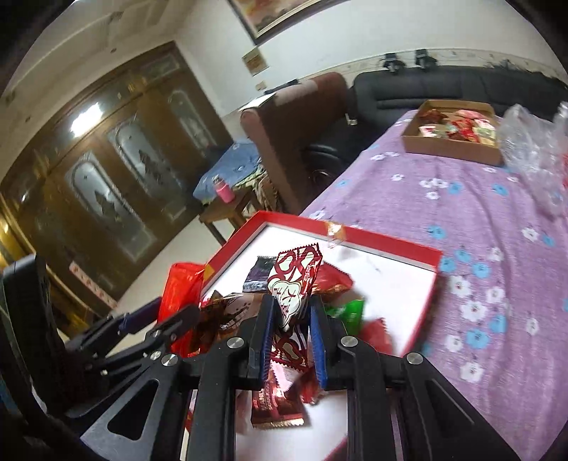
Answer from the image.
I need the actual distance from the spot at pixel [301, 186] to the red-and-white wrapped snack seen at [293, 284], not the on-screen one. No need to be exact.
Straight-line distance, the spot at pixel [301, 186] to the red-and-white wrapped snack seen at [293, 284]: 1.4 m.
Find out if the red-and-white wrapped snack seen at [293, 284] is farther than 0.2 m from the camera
nope
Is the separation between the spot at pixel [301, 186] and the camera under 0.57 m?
nope
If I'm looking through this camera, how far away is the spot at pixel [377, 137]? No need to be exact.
The distance from the camera to the spot at pixel [377, 137] is 1.3 m.
